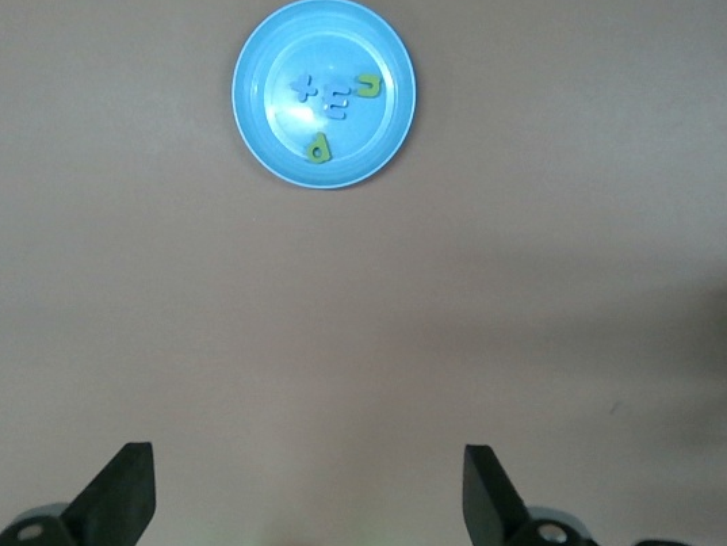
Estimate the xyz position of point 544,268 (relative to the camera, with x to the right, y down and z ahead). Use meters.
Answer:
(0.214, -0.005, 0.628)

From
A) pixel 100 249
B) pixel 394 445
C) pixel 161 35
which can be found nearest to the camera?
pixel 161 35

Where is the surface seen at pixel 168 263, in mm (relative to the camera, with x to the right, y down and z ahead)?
(-235, -12, 623)

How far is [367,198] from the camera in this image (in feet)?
2.003

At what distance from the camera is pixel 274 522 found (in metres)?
0.687

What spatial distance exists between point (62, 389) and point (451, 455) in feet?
1.653

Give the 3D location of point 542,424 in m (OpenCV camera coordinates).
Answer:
(0.223, 0.190, 0.663)

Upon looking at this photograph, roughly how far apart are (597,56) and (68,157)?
24.10 inches

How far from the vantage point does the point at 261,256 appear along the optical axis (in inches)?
24.50

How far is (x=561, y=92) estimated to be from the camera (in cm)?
59.1

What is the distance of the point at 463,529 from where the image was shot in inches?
27.15

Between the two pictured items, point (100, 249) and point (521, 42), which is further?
point (100, 249)

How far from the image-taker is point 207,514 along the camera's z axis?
2.248ft

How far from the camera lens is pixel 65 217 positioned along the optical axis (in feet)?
2.006

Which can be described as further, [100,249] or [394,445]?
[394,445]

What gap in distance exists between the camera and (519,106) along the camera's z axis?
593mm

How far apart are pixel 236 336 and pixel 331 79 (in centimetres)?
32.2

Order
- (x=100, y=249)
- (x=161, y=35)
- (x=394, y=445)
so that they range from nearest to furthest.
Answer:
1. (x=161, y=35)
2. (x=100, y=249)
3. (x=394, y=445)

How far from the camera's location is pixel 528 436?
2.185 feet

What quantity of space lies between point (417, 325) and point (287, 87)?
314mm

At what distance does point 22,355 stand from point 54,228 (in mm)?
173

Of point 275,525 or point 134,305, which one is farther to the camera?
point 275,525

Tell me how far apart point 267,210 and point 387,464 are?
0.354m
